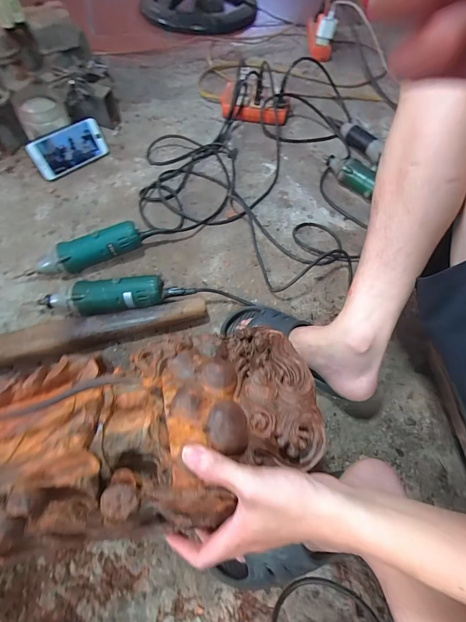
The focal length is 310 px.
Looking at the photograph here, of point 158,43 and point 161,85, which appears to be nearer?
point 161,85

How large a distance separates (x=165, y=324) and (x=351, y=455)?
35.1 centimetres

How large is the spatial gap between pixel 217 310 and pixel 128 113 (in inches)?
24.82

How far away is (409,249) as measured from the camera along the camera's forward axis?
13.95 inches

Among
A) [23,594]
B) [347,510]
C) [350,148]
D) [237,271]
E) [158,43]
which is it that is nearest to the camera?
[347,510]

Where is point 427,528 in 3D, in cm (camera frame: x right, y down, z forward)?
(14.2, 15.8, 22.3)

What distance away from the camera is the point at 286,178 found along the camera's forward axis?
724mm

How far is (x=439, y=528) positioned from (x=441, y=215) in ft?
0.97

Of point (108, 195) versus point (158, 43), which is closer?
point (108, 195)

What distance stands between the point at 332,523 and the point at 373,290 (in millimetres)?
261

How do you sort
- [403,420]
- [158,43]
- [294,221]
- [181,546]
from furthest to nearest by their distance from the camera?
[158,43] > [294,221] > [403,420] > [181,546]

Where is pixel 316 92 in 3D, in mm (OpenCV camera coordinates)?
(243, -634, 890)

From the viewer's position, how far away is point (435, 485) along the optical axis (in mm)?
437

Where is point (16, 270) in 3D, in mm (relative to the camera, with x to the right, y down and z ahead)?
(-410, -76, 579)

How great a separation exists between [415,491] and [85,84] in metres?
1.00

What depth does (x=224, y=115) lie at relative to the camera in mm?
814

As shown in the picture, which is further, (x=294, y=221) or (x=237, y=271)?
(x=294, y=221)

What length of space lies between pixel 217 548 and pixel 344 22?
1434mm

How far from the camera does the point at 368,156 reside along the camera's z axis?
0.75m

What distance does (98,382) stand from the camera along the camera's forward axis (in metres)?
0.29

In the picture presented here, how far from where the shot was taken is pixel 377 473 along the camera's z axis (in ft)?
1.26

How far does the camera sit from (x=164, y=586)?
1.219 ft

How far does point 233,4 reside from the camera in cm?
125.1
